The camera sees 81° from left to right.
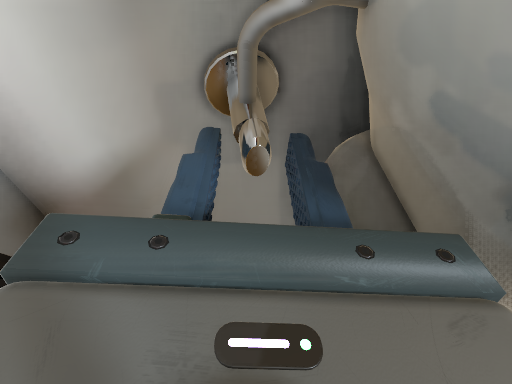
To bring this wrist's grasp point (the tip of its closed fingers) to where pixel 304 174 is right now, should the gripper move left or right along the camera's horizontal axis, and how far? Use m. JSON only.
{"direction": "right", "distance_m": 0.021}

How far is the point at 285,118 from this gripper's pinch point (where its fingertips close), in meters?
0.07

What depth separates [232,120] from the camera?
0.17 meters

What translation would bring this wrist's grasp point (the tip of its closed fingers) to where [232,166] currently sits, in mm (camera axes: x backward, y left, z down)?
(-92, 19, 3)

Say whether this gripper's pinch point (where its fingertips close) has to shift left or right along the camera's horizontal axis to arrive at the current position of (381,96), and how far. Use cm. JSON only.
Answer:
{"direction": "right", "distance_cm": 5.7}

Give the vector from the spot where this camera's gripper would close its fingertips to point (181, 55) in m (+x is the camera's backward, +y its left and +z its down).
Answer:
(-0.013, 0.043, -0.055)

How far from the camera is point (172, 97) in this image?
0.20 metres

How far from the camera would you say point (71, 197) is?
0.836ft

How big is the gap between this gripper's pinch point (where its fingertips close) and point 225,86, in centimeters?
5.2

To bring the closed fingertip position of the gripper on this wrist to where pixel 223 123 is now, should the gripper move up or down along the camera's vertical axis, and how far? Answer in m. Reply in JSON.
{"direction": "up", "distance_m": 0.025}

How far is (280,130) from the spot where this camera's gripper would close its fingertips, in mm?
75

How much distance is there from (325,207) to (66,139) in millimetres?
192

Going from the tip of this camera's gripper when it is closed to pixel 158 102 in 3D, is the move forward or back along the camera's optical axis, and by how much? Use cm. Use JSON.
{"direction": "forward", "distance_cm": 3.4}

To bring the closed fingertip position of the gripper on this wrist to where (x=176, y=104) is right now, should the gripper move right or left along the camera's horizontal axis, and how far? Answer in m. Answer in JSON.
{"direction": "left", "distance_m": 0.052}

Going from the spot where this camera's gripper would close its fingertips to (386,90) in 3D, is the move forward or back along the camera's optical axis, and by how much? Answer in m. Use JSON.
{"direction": "back", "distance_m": 0.041}

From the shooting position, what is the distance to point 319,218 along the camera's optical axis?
0.10 m

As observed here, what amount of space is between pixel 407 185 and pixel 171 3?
0.15 m

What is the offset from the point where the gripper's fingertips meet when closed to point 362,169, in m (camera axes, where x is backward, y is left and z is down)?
(-0.014, -0.064, 0.011)

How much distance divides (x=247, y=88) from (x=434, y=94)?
9.2 centimetres

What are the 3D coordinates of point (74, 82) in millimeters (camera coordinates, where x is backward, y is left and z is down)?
(-178, 108, -65)
